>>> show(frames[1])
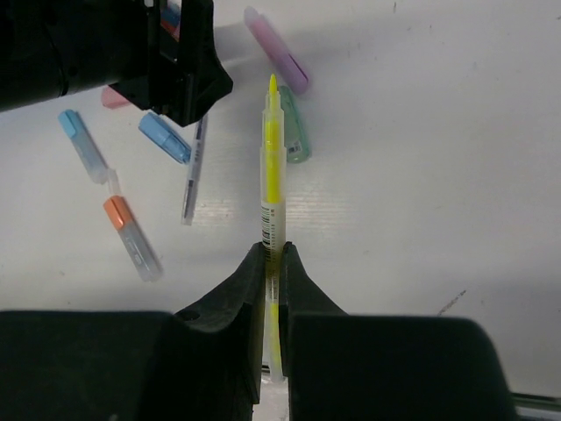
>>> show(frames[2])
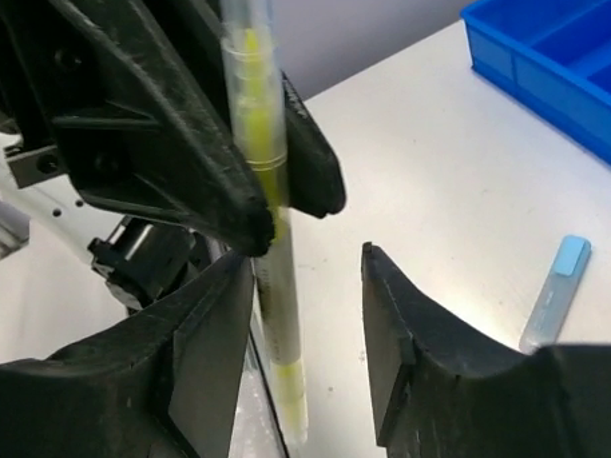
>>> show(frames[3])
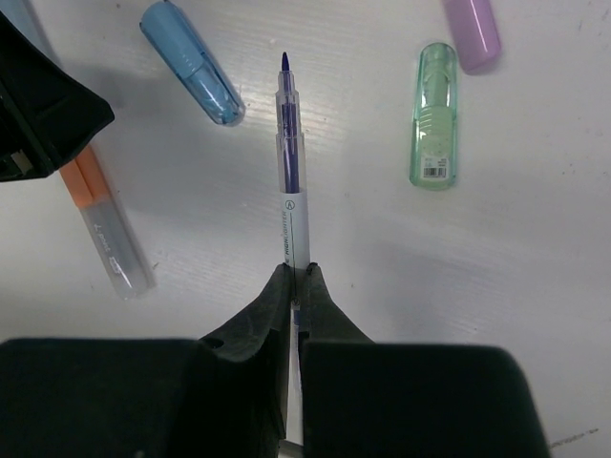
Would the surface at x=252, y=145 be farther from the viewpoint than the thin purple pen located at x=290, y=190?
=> yes
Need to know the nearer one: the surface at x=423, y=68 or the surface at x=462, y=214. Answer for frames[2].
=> the surface at x=462, y=214
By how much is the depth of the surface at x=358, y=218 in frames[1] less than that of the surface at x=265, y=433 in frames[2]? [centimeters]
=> 12.0 cm
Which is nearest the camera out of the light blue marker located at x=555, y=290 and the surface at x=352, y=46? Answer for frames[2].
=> the light blue marker located at x=555, y=290
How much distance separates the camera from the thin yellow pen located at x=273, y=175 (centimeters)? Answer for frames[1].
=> 13.3 cm
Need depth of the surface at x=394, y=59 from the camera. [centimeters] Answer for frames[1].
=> 34.5 cm
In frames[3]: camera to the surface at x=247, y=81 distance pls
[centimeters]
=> 24.4 cm
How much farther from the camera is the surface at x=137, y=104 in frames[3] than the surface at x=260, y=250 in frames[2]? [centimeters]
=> 15.4 cm
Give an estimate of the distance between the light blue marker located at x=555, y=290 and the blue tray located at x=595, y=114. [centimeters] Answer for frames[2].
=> 17.1 cm
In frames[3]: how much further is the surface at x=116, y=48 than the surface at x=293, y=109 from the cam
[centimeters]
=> 12.0 cm
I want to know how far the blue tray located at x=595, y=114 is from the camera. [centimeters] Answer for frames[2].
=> 46.7 cm
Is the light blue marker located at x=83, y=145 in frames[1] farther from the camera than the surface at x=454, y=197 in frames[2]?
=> no
